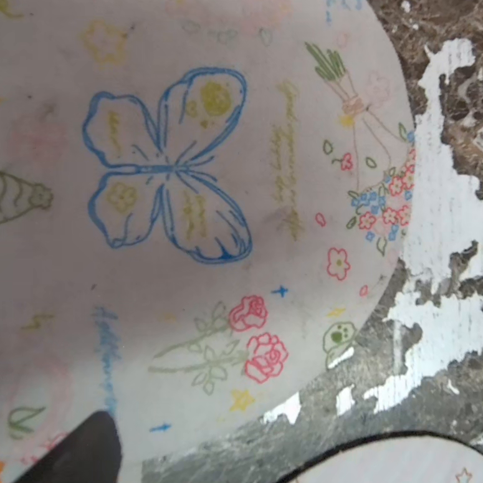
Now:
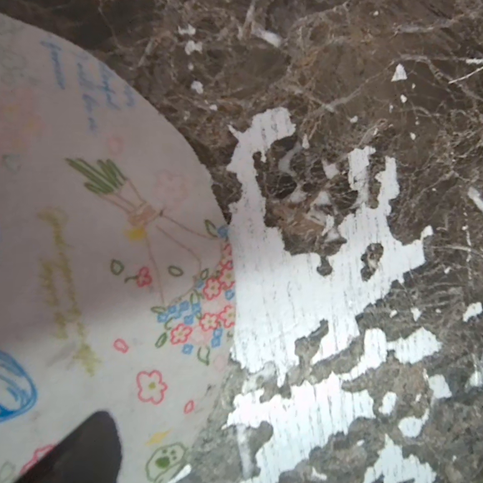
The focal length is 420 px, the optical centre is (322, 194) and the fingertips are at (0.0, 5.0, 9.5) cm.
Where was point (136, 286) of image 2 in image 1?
[339, 168]
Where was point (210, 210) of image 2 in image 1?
[404, 115]
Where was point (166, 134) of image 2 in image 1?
[380, 40]
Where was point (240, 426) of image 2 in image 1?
[397, 323]
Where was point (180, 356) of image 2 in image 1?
[363, 241]
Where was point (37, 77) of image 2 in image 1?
out of view
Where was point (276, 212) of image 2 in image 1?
[450, 132]
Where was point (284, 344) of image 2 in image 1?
[441, 255]
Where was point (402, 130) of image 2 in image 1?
out of view
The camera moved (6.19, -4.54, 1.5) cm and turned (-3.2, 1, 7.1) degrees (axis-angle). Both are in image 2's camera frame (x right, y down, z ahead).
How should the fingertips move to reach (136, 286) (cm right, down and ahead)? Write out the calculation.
Same point in image 1: (339, 168)
Lens distortion: small
Without the rotation = (339, 168) rotated by (3.2, -1, -7.1) degrees = (327, 143)
Disparity in x = 327 - 136 = 191 px
Pixels from centre = 327 - 322 = 5 px
Depth = (focal length * move right - pixels from centre * move ahead) / disparity = (420 * 6.19 - 5 * 1.5) / 191 = (2599.8 - 7.5) / 191 = 2592.3 / 191 = 13.6 cm
Right of the camera: about -6.0 cm
Down from the camera: about 2.8 cm
Offset = (right, down, depth) - fingertips = (-6.0, 2.8, 13.6) - (0.0, 5.0, 9.5) = (-6.0, -2.2, 4.1) cm
Between the fingers? no
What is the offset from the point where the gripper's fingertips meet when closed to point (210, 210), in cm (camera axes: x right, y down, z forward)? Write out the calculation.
Same point in image 1: (404, 115)
Lens distortion: small
Without the rotation = (404, 115) rotated by (3.2, -1, -7.1) degrees = (385, 82)
Disparity in x = 385 - 210 = 175 px
Pixels from centre = 385 - 322 = 63 px
Depth = (focal length * move right - pixels from centre * move ahead) / disparity = (420 * 6.19 - 63 * 1.5) / 175 = (2599.8 - 94.5) / 175 = 2505.3 / 175 = 14.3 cm
Right of the camera = (x - centre x) * depth / focal length = (210 - 322) * 14.3 / 420 = -3.8 cm
Down from the camera = (y - centre y) * depth / focal length = (210 - 194) * 14.3 / 420 = 0.5 cm
Offset = (right, down, depth) - fingertips = (-3.8, 0.5, 14.3) - (0.0, 5.0, 9.5) = (-3.8, -4.5, 4.8) cm
Between the fingers? no
